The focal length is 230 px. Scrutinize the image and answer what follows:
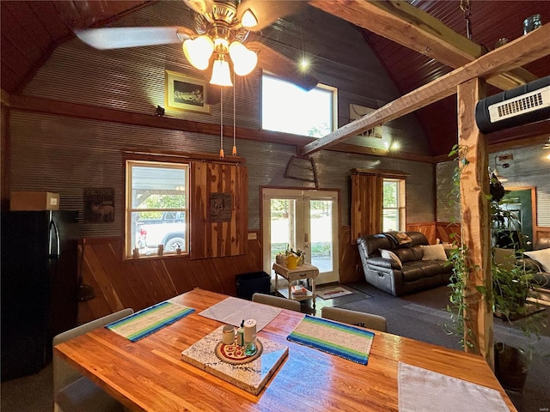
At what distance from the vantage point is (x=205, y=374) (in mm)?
1128

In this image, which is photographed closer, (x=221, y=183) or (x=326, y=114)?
(x=221, y=183)

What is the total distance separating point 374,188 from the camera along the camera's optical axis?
5230 mm

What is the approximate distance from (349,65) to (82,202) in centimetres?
552

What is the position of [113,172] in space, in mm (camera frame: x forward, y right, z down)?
(3201, -2200, -452)

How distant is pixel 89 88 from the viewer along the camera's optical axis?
3.11m

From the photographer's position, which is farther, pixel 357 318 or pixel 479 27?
pixel 479 27

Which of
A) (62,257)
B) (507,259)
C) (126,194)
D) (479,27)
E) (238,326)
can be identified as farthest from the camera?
(479,27)

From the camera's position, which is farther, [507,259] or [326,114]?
[326,114]

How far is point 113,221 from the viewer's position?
320 cm

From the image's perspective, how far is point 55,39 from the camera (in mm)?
2816

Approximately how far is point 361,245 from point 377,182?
5.01 feet

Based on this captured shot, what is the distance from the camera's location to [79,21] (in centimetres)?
265

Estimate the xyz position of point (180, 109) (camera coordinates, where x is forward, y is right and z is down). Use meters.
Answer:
(3.66, -1.47, -1.51)

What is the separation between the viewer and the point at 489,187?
1742 millimetres

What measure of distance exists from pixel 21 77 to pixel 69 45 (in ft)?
2.34

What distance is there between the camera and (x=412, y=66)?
5.25 m

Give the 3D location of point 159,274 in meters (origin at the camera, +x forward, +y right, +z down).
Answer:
(3.40, -1.68, 0.99)

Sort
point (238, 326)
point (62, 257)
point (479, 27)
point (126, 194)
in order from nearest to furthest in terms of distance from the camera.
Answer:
point (238, 326) → point (62, 257) → point (126, 194) → point (479, 27)

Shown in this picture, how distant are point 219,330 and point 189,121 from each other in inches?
124

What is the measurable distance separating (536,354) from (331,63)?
17.6 ft

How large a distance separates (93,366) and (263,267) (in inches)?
123

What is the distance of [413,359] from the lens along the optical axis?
1205 millimetres
